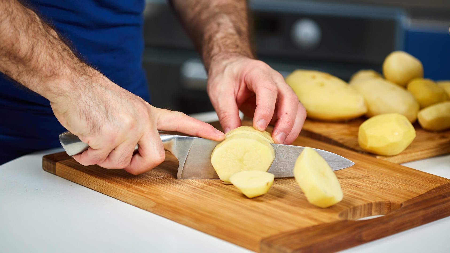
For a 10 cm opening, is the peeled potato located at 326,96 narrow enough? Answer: yes
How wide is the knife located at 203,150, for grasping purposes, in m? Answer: 0.039 m
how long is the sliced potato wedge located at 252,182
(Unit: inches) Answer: 1.7 in
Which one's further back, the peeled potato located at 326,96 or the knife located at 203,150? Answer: the peeled potato
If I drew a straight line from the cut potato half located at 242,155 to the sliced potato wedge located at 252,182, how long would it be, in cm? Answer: 4.6 cm
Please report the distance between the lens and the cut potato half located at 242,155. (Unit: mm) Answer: 706 mm
